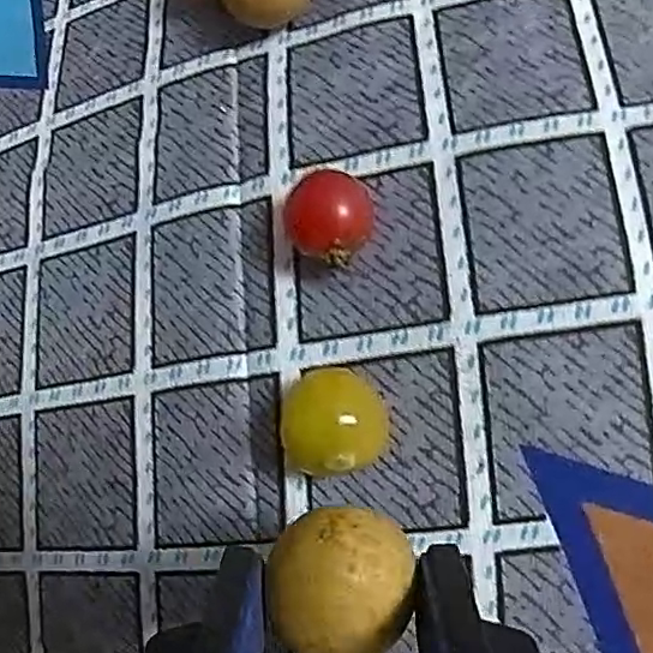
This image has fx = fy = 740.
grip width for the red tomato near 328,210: 2.0 centimetres
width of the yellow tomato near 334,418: 2.2 centimetres
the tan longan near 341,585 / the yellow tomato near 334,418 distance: 4.0 centimetres
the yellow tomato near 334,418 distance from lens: 14.2 centimetres
